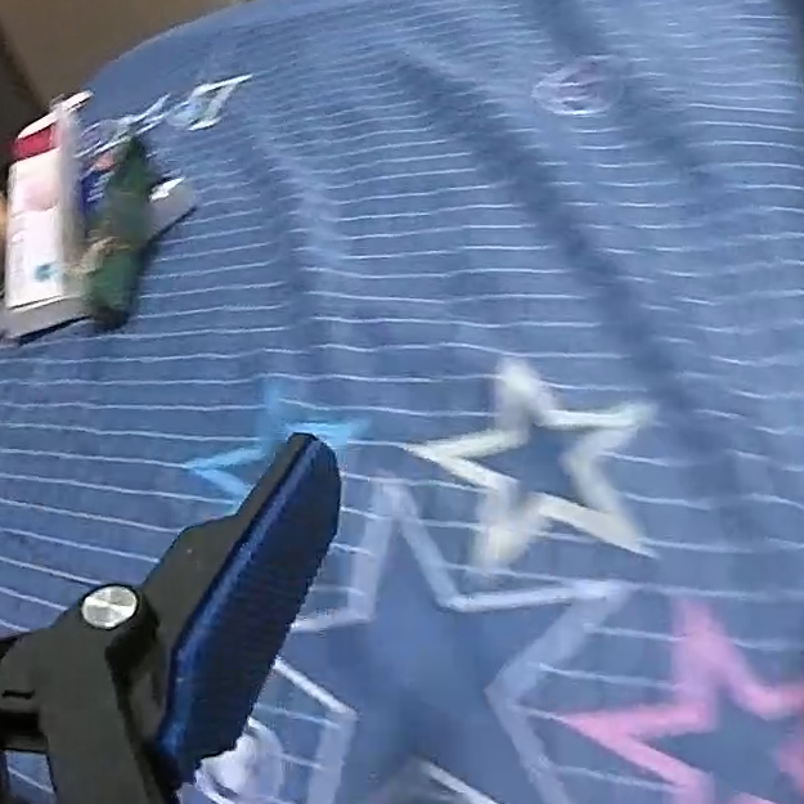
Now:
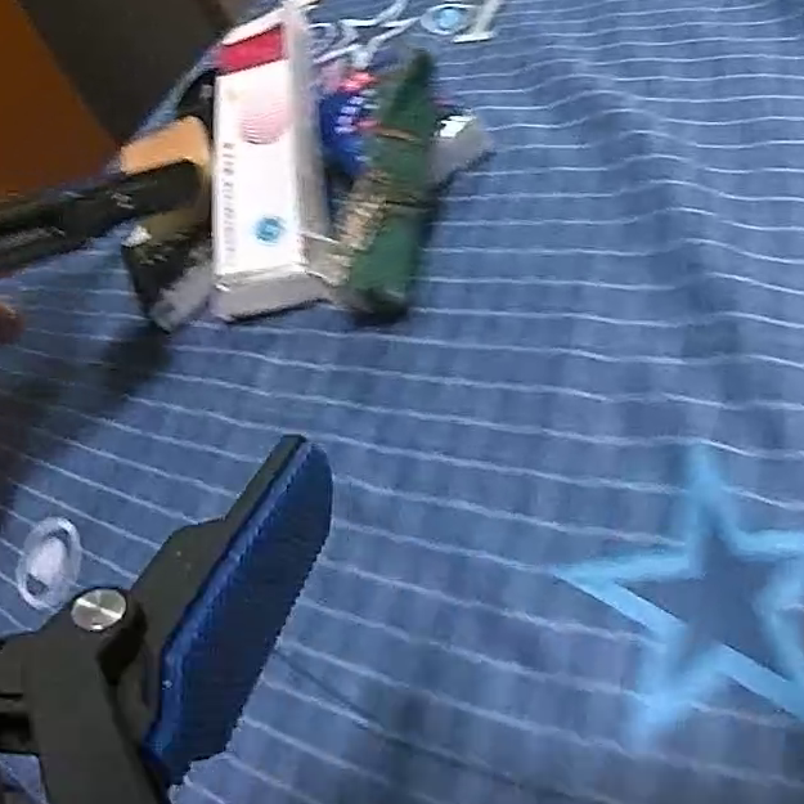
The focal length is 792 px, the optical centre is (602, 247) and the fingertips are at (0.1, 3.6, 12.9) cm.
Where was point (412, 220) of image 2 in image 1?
[130, 255]
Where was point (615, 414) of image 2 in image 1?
[233, 366]
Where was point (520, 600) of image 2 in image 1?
[164, 484]
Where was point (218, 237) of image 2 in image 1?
[10, 280]
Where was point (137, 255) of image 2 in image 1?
out of view
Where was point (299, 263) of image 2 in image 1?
[60, 293]
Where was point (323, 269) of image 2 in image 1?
[73, 294]
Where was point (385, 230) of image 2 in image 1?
[108, 262]
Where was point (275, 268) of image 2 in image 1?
[46, 298]
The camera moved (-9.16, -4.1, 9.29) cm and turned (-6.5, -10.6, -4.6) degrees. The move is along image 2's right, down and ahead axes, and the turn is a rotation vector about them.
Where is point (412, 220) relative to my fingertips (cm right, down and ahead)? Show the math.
In image 1: (130, 255)
Lens distortion: too large to triangulate
Depth by eye ≈ 26.4 cm
Right of the camera ≈ -6.5 cm
Down from the camera ≈ -0.9 cm
From the fingertips = (right, down, depth) − fingertips = (-6.5, -0.9, 26.4) − (0.1, 3.6, 12.9) = (-6.6, -4.5, 13.5) cm
Would closing now pinch that exact spot? no
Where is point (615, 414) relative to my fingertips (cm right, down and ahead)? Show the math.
In image 1: (233, 366)
Lens distortion: too large to triangulate
Depth by eye ≈ 20.5 cm
Right of the camera = (x − centre x) × depth ÷ focal length = (615 − 602) × 20.5 ÷ 792 = 0.3 cm
Down from the camera = (y − centre y) × depth ÷ focal length = (414 − 247) × 20.5 ÷ 792 = 4.3 cm
From the fingertips = (right, down, depth) − fingertips = (0.3, 4.3, 20.5) − (0.1, 3.6, 12.9) = (0.2, 0.7, 7.6) cm
Would closing now pinch that exact spot? no
